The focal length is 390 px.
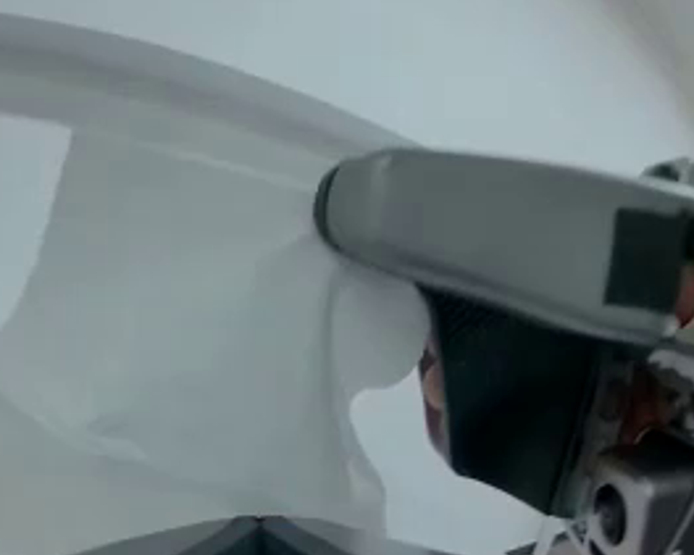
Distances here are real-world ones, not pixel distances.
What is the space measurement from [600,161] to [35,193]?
191.1cm

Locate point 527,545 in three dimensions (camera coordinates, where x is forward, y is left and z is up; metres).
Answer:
(1.760, -0.993, -1.330)

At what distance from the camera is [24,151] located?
67.5 centimetres

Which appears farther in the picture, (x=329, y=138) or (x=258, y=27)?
(x=329, y=138)

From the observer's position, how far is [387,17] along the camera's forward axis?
980mm

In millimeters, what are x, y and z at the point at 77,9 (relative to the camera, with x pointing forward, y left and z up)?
(598, 490, 552)

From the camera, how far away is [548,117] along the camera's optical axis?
4.385ft

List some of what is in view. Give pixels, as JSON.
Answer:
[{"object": "tissue", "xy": [161, 353]}]

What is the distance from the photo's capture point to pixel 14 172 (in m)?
0.664

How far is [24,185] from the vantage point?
0.678 m

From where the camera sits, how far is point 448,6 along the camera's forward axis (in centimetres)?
109.6

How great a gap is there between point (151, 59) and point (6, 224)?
0.479 m

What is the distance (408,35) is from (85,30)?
2.574 ft

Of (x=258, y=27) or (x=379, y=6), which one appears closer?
(x=258, y=27)

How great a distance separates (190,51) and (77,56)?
0.903 feet

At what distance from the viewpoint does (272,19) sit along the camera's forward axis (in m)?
0.814

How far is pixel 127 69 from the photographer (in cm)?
77.2
